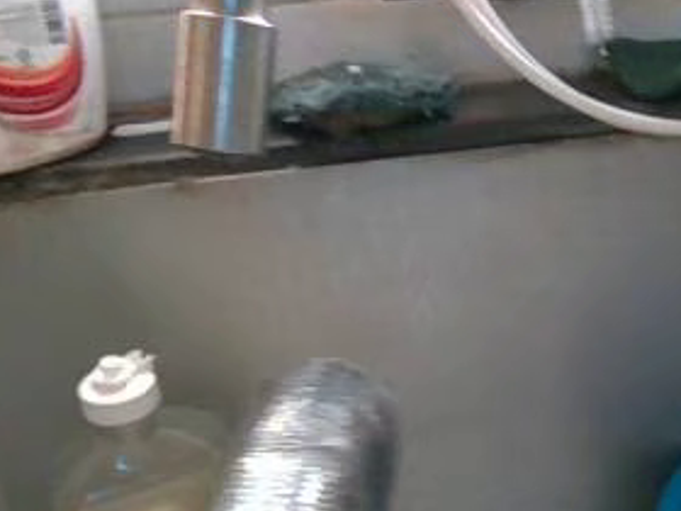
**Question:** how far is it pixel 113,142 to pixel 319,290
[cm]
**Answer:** 10.4

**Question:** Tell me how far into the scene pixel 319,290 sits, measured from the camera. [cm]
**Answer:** 42.0

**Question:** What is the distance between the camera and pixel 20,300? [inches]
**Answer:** 16.2

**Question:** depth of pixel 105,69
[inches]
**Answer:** 17.6

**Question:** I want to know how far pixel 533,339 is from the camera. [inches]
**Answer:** 17.2

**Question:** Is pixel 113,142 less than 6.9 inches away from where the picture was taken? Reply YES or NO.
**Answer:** NO

